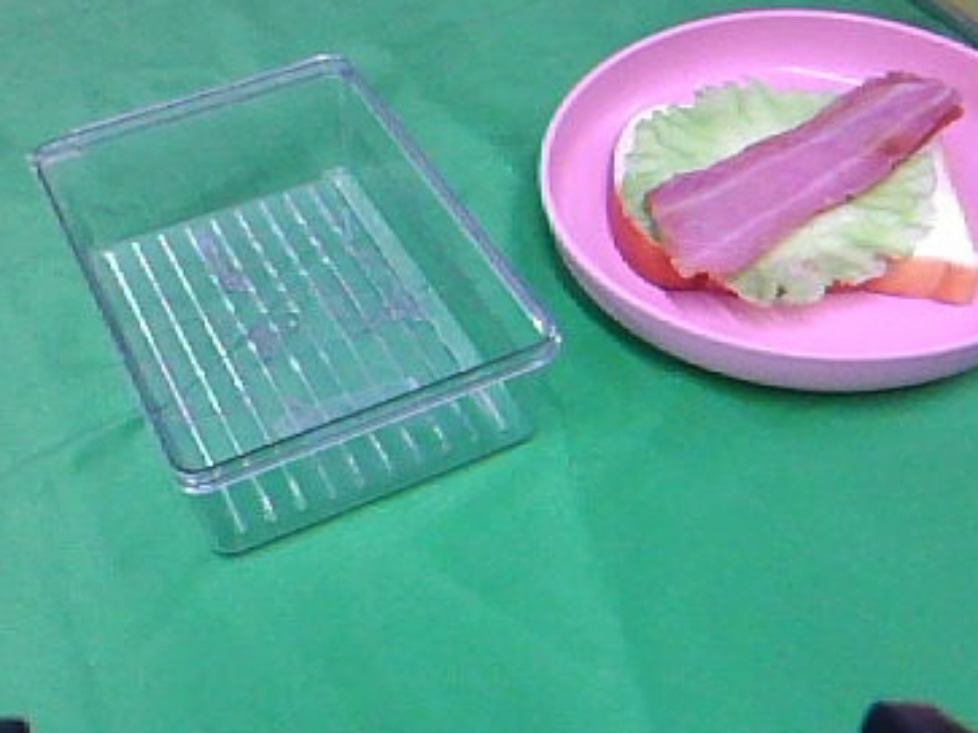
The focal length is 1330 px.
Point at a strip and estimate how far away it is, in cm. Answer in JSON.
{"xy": [726, 211], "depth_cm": 49.7}
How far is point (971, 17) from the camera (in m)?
0.607
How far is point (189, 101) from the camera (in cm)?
52.9
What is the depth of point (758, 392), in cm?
48.0
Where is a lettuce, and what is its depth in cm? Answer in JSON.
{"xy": [844, 246], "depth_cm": 49.2}
